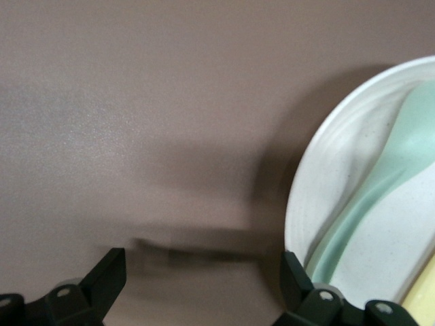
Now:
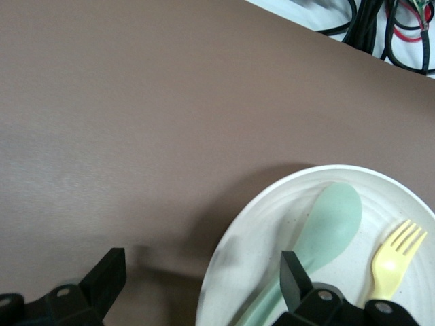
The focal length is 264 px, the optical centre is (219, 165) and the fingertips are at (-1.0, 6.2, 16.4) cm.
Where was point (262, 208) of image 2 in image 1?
[338, 123]
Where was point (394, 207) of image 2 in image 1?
out of view
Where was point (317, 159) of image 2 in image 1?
[397, 54]
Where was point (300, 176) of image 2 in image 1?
[376, 82]
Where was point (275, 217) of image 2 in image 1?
[352, 131]
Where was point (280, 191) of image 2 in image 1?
[356, 102]
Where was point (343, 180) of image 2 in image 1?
[433, 78]
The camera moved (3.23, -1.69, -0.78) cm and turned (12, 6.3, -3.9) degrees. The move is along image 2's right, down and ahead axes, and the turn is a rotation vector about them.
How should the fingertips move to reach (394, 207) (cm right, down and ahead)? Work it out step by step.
Same point in image 1: out of view, so can't triangulate
Depth by eye ≈ 20.7 cm
Right of the camera ≈ 13.9 cm
Down from the camera ≈ 3.3 cm
Offset = (right, down, depth) - fingertips = (13.9, 3.3, 20.7) - (-1.0, 6.2, 16.4) = (14.9, -2.9, 4.3) cm
Between the fingers? no
